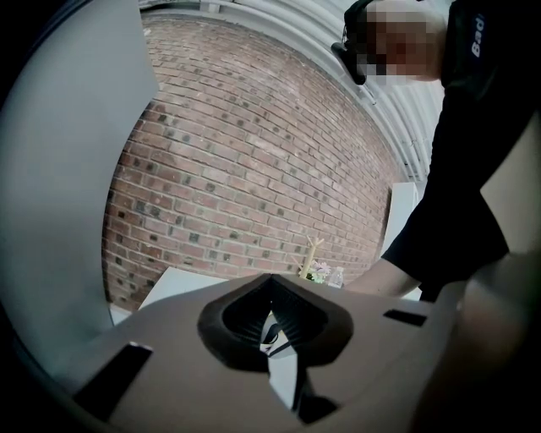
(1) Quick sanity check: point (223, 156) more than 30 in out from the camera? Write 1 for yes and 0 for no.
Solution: 0
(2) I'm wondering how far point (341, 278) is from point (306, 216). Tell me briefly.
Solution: Around 15.3 in.
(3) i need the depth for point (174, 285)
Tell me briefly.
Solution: Point (174, 285) sits about 15.0 in away.
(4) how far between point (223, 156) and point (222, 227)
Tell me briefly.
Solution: approx 12.7 in
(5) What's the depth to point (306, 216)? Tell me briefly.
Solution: Point (306, 216) sits about 29.2 in away.
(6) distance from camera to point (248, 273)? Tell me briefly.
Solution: It's 24.6 in away.
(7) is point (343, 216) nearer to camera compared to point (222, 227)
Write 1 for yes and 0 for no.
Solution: 0
